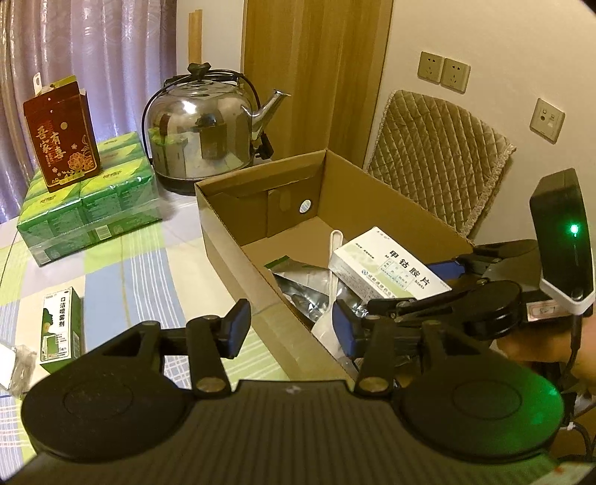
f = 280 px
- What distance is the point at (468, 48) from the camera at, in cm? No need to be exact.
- Looks like 51 cm.
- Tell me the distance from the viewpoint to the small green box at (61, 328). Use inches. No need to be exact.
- Its depth is about 10 in.
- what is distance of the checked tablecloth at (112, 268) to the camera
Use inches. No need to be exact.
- 14 in, roughly.
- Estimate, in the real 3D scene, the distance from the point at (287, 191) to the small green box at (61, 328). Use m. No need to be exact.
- Best guess: 0.37 m.
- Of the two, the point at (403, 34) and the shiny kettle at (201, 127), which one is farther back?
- It would be the point at (403, 34).
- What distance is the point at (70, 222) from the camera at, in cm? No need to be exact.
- Estimated at 34 cm.
